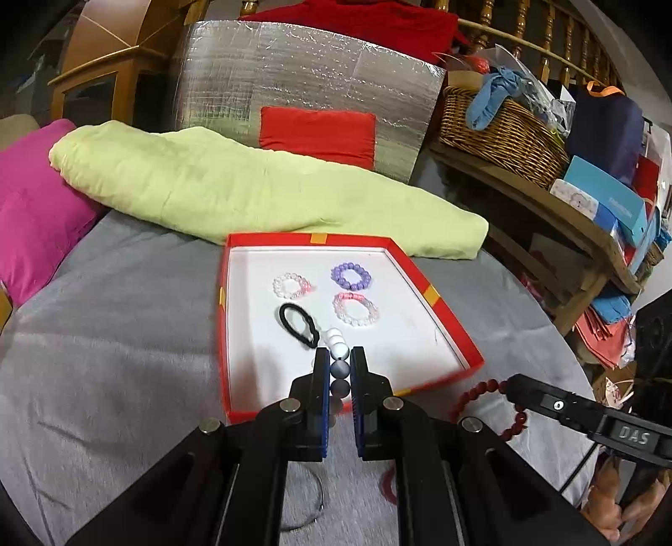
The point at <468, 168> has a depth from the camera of twenty-nine inches.
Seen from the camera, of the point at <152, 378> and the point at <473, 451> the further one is the point at <152, 378>.
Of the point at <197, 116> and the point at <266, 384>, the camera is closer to the point at <266, 384>.
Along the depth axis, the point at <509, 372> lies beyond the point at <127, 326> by three inches.
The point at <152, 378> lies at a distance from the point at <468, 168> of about thirty-eight inches.
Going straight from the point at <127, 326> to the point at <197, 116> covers thirty-four inches.
